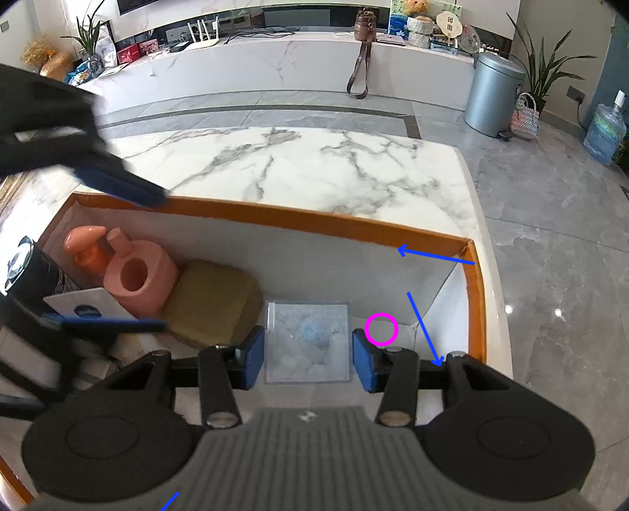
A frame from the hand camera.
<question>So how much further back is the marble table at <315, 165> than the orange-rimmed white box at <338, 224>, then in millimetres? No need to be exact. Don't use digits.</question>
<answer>One hundred seventy-nine millimetres.</answer>
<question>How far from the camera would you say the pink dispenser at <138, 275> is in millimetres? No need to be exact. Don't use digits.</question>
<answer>One hundred ninety-one millimetres.</answer>
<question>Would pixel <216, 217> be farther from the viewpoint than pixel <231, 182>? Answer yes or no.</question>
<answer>No.</answer>
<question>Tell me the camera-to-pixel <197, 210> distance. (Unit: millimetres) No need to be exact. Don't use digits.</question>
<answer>One hundred sixty-nine millimetres.</answer>
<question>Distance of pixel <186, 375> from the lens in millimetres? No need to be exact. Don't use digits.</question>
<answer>Eighty-three millimetres.</answer>
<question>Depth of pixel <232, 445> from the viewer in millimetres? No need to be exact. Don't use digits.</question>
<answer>Forty-eight millimetres.</answer>
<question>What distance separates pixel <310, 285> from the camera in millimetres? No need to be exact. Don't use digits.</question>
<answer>Two hundred eight millimetres.</answer>
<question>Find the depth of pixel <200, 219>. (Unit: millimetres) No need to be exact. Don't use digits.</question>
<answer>One hundred seventy-five millimetres.</answer>
